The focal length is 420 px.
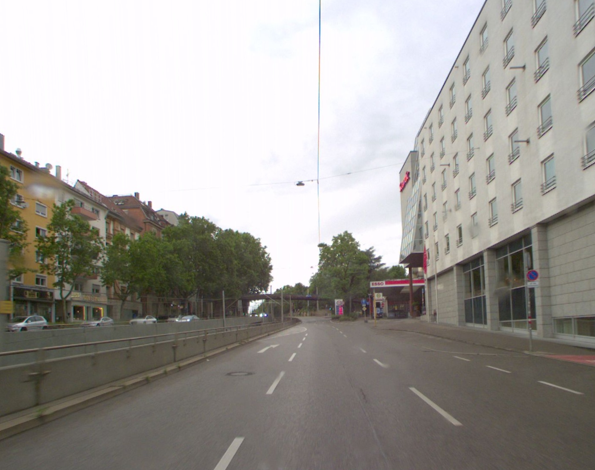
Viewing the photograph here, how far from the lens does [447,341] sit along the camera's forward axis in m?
21.2

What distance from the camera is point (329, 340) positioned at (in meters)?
25.0

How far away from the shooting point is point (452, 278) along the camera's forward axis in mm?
35554

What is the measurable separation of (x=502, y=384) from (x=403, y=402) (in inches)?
121

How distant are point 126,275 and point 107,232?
45.9 feet

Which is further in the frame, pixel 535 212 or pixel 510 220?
pixel 510 220

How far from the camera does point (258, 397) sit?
7.55m

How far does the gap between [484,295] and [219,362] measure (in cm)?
2179

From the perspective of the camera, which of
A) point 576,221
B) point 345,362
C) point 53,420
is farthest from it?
point 576,221

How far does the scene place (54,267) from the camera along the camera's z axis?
53.2 m

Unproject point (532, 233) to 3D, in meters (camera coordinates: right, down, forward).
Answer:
(12.22, -0.04, 21.32)

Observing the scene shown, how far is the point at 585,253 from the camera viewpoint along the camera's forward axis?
58.2 ft

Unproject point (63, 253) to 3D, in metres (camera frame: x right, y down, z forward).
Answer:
(-24.89, 2.33, 46.79)

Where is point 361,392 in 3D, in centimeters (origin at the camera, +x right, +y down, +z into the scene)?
(129, 309, 790)

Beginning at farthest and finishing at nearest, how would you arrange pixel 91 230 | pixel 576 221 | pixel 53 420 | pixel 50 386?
pixel 91 230 → pixel 576 221 → pixel 50 386 → pixel 53 420

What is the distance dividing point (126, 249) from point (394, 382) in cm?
5661

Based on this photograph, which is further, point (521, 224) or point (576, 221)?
point (521, 224)

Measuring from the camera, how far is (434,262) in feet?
130

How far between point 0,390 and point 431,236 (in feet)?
128

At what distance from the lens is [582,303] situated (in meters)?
17.7

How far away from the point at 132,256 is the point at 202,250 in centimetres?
2047

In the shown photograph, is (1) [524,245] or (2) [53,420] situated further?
(1) [524,245]

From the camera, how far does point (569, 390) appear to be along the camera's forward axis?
7413mm
